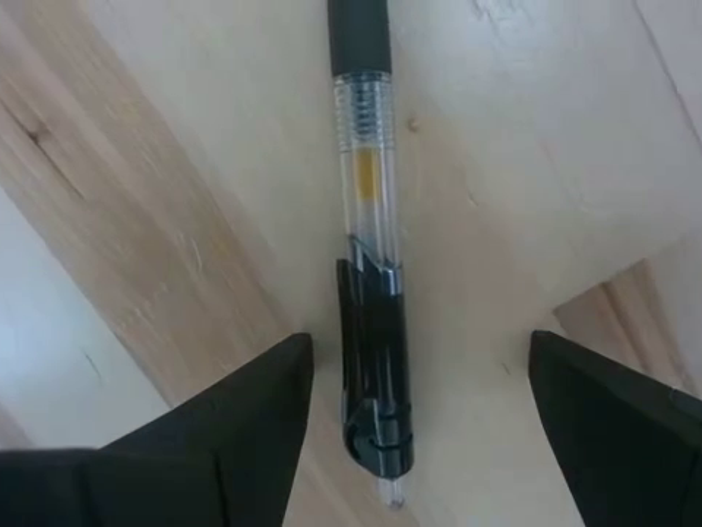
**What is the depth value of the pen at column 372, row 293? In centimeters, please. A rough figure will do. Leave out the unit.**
10

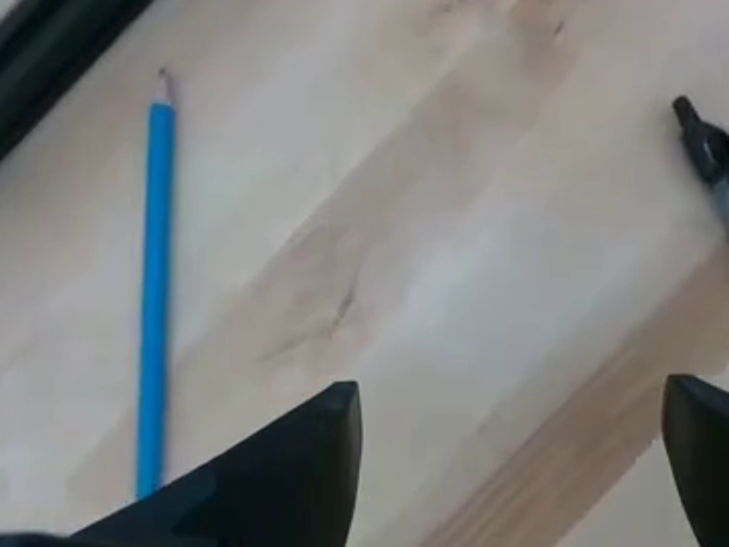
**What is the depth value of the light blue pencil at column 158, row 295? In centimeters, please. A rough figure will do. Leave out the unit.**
23

